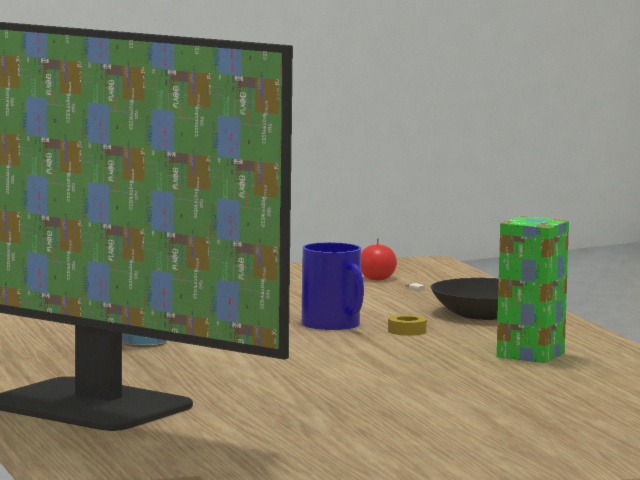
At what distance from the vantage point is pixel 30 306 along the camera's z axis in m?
3.141

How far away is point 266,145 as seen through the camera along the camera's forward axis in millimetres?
2904

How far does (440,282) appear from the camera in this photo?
12.295ft

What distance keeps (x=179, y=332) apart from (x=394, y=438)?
288 mm

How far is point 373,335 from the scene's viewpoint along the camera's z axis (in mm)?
3555

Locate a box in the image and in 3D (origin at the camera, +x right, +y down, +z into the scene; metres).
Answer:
(532, 288), at (0.288, 0.066, 3.387)

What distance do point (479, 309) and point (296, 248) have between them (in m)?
3.546

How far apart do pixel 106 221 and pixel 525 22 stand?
4578 millimetres

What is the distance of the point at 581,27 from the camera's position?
25.013 feet

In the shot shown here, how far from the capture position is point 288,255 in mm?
2914

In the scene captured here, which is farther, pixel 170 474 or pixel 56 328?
pixel 56 328

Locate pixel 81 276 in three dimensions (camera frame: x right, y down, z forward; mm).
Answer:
(-294, 45, 3088)

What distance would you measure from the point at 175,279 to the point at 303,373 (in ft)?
1.200

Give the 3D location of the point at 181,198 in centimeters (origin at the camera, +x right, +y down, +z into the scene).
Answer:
(-16.5, -4.9, 298.4)

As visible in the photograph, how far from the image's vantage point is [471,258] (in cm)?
752.8

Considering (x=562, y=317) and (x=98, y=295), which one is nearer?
(x=98, y=295)

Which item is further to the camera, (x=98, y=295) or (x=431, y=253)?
(x=431, y=253)

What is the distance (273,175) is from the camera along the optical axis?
9.528ft
